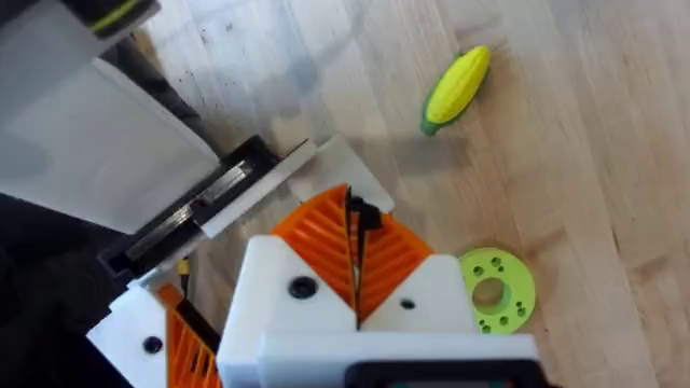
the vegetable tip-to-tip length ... 9.4 cm
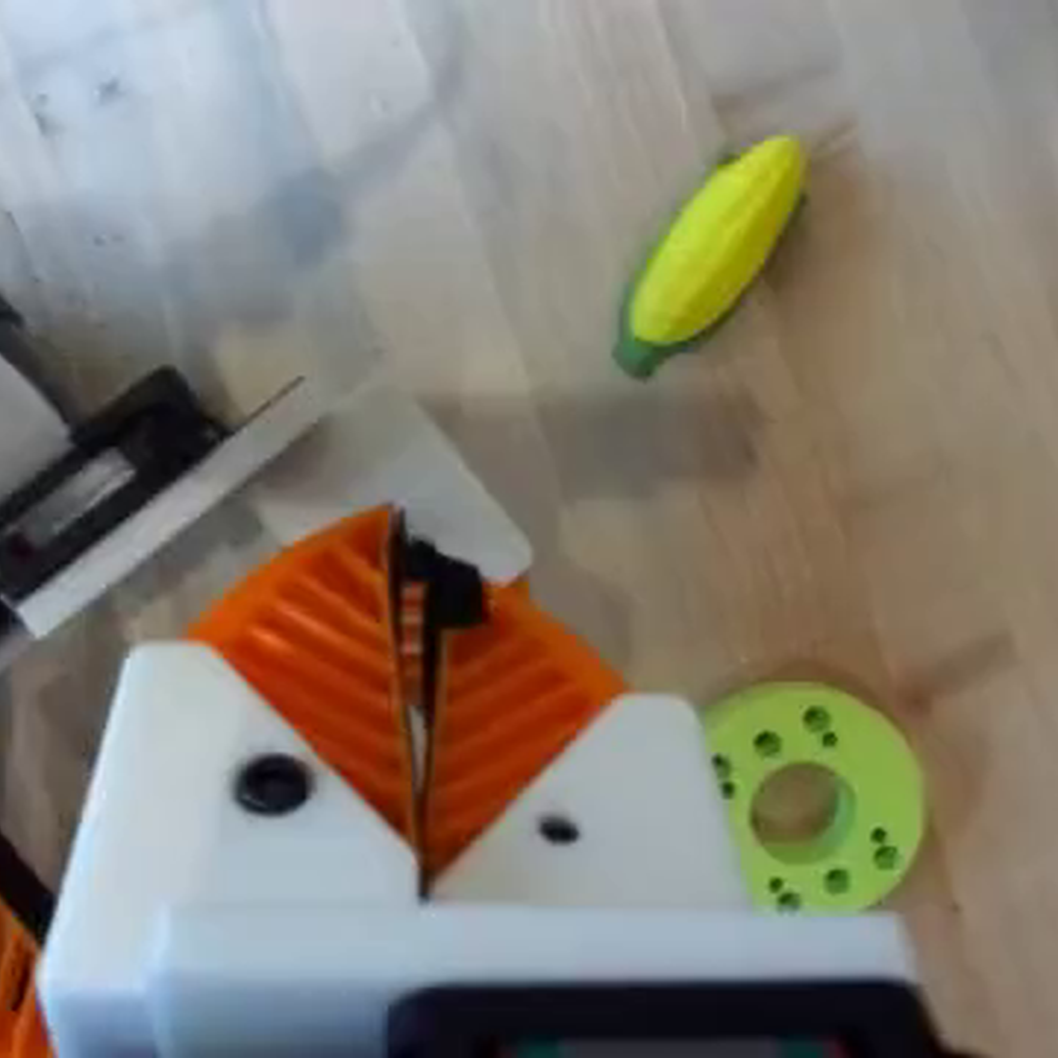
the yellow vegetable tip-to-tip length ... 9.4 cm
